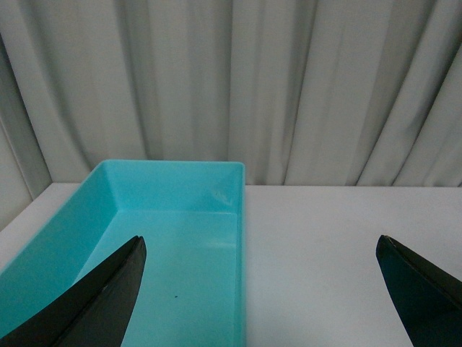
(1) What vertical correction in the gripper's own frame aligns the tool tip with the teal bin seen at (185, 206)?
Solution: down by 238 millimeters
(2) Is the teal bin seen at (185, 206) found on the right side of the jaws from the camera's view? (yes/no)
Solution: no
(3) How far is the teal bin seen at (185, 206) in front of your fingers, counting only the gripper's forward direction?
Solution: about 351 millimeters
